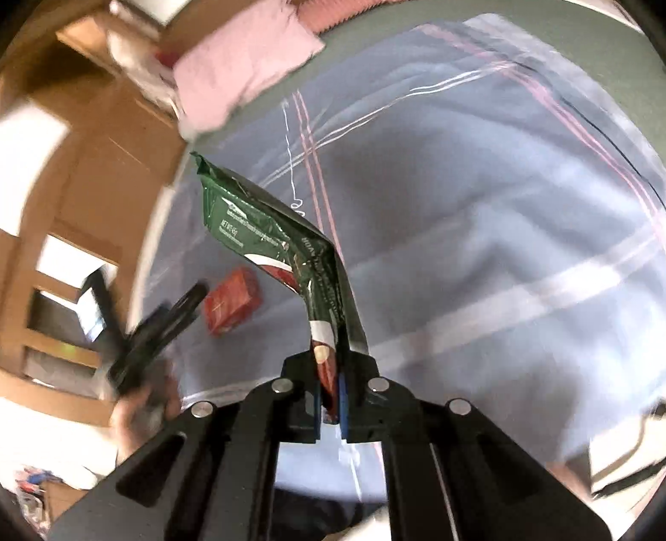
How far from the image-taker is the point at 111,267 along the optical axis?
1.777 ft

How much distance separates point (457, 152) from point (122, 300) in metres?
0.814

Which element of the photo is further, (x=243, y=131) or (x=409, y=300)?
(x=243, y=131)

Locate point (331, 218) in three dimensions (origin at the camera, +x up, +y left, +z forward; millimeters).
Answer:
(64, 2, 319)

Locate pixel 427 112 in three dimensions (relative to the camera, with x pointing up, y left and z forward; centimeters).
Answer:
(21.3, -12.8, 29.2)

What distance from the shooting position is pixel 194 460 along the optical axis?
0.043 metres

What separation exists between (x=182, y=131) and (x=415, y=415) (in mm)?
1143

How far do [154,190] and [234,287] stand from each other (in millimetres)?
705

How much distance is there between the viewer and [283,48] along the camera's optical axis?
593 millimetres

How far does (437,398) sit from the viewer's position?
188 mm

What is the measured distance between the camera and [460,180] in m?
0.240

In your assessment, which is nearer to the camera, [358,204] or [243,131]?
[358,204]

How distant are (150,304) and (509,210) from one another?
0.733 meters

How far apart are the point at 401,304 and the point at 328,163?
0.770 ft

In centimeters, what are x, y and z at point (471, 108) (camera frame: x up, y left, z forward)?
(20.9, -18.0, 25.7)

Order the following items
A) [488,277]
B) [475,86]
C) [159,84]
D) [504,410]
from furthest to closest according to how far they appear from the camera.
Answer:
[159,84] > [475,86] > [488,277] > [504,410]

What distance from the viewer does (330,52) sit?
55.2cm

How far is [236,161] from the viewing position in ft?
1.756

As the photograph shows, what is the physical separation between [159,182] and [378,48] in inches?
32.32

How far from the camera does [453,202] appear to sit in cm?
23.7

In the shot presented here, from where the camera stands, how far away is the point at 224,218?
133 millimetres

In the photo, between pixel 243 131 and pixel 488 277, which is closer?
pixel 488 277

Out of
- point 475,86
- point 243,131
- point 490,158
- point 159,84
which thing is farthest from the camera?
point 159,84
